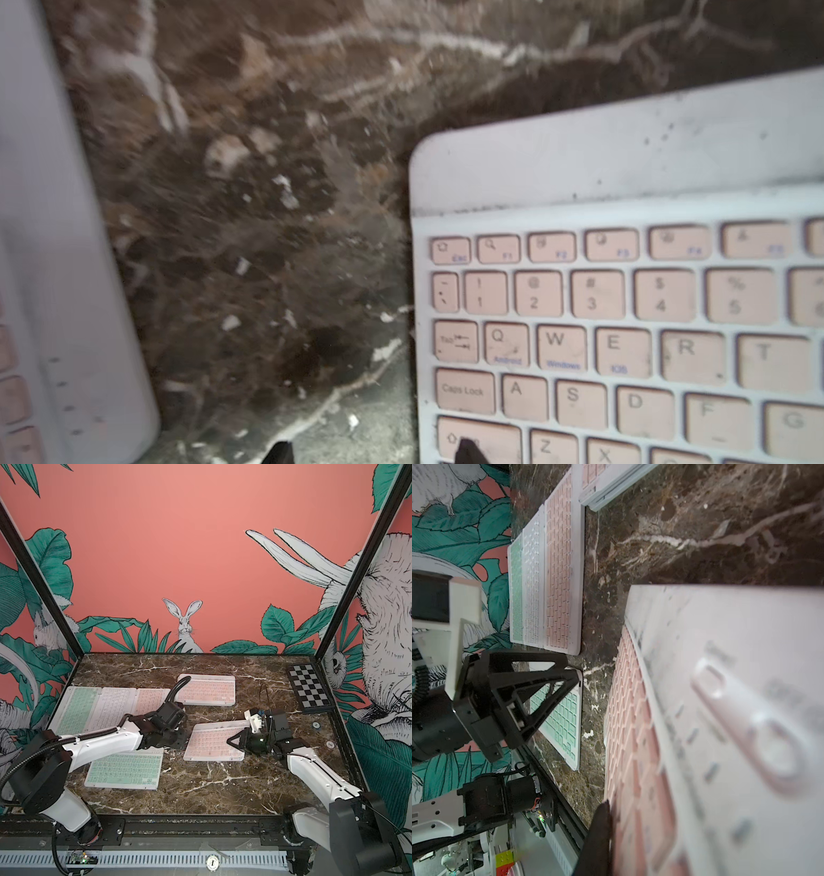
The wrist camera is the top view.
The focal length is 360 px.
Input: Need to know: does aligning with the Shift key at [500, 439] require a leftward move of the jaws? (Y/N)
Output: N
